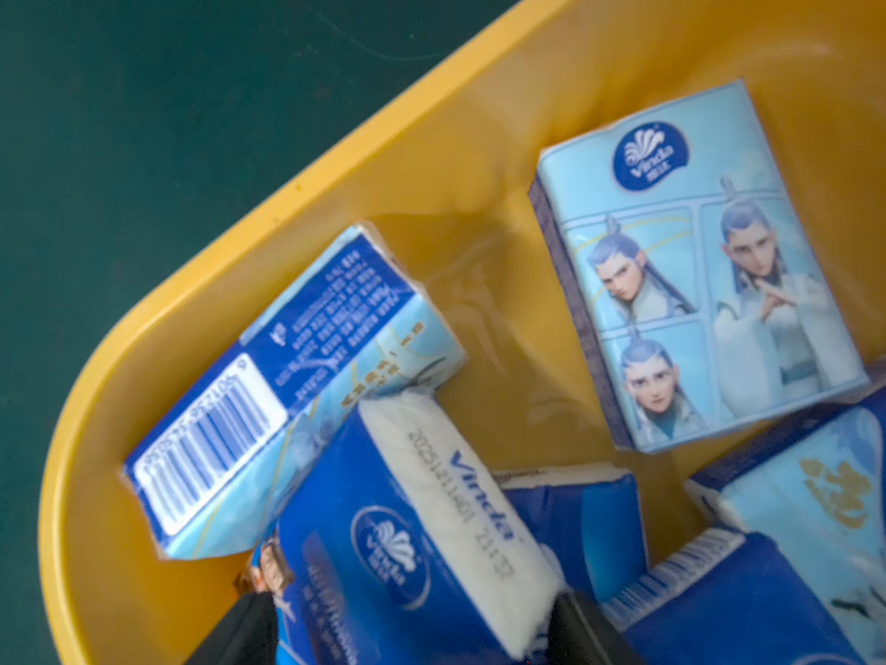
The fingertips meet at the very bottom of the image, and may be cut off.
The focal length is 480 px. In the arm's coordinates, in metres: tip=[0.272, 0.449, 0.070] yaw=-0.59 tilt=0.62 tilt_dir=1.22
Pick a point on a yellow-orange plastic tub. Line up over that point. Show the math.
Yellow-orange plastic tub: pixel (83, 566)
Where the gripper would land: (396, 631)
Offset right in the image ~ -0.064 m
Offset up in the image ~ 0.011 m
Image right, in the arm's axes = (cos(yaw), sin(yaw)) = (cos(-0.59), sin(-0.59)) = (0.831, -0.556)
Image up, in the arm's axes = (-sin(yaw), cos(yaw)) = (0.556, 0.831)
Move = offset right * image right + offset up * image up = -0.064 * (0.831, -0.556) + 0.011 * (0.556, 0.831) = (-0.047, 0.045) m
New position = tip + move = (0.272, 0.449) + (-0.047, 0.045) = (0.225, 0.494) m
Distance to move = sqrt((-0.047)**2 + 0.045**2) = 0.065 m
Lined up to begin with (within 0.02 m)? 0.065 >= 0.02, so no
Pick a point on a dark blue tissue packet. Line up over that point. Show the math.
Dark blue tissue packet: pixel (391, 588)
Where the gripper would land: (396, 631)
Offset right in the image ~ 0.000 m
Offset up in the image ~ 0.009 m
Image right, in the arm's axes = (cos(yaw), sin(yaw)) = (cos(-0.59), sin(-0.59)) = (0.831, -0.556)
Image up, in the arm's axes = (-sin(yaw), cos(yaw)) = (0.556, 0.831)
Move = offset right * image right + offset up * image up = 0.000 * (0.831, -0.556) + 0.009 * (0.556, 0.831) = (0.005, 0.007) m
New position = tip + move = (0.272, 0.449) + (0.005, 0.007) = (0.277, 0.456) m
Distance to move = sqrt(0.005**2 + 0.007**2) = 0.009 m
Lined up to begin with (within 0.02 m)? 0.009 < 0.02, so yes
